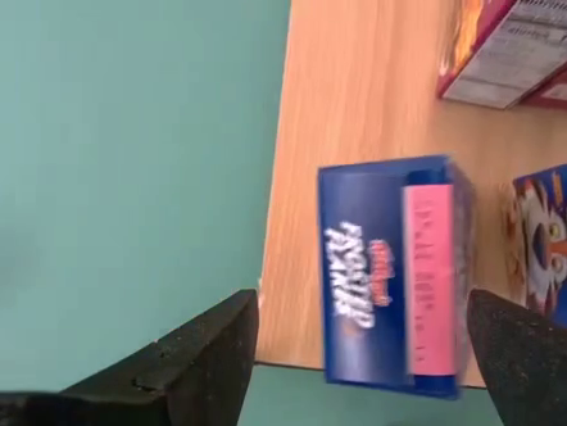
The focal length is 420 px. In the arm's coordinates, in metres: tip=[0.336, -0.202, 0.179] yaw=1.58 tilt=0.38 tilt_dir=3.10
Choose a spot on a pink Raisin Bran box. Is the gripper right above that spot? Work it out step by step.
Pink Raisin Bran box: at (521, 37)
Going straight down, the gripper lands at: (361, 303)
Gap right in the image ≈ 0.065 m
Gap up in the image ≈ 0.095 m
Image right, in the arm's axes = (cos(yaw), sin(yaw)) = (cos(1.58), sin(1.58)) = (-0.009, 1.000)
Image up, in the arm's axes = (-sin(yaw), cos(yaw)) = (-1.000, -0.009)
Move = gap right · image right + gap up · image up = 0.065 · (-0.009, 1.000) + 0.095 · (-1.000, -0.009) = (-0.096, 0.064) m
New position = tip + move = (0.336, -0.202) + (-0.096, 0.064) = (0.240, -0.138) m
Distance to move = √((-0.096)² + 0.064²) = 0.115 m
Lined up (within 0.02 m)? 0.115 ≥ 0.02, so no
